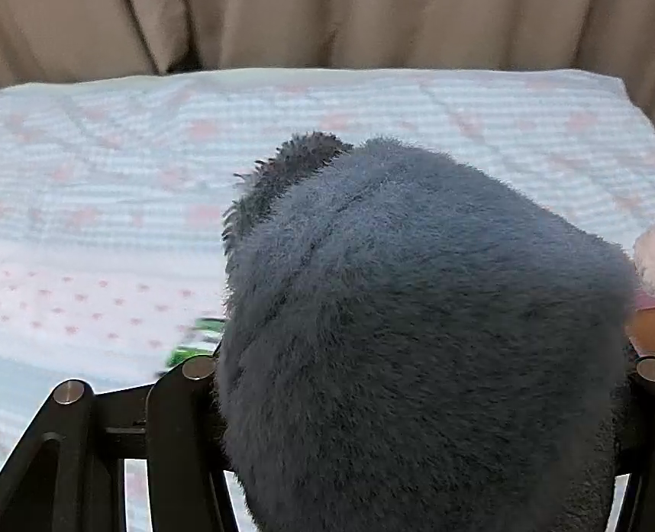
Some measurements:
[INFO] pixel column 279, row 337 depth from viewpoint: 7.4 centimeters
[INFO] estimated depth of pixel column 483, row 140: 65.9 centimeters
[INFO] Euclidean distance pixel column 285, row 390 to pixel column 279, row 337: 0.9 centimeters
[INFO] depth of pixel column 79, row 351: 52.0 centimeters
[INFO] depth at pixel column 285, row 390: 7.1 centimeters
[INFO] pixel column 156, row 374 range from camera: 50.6 centimeters
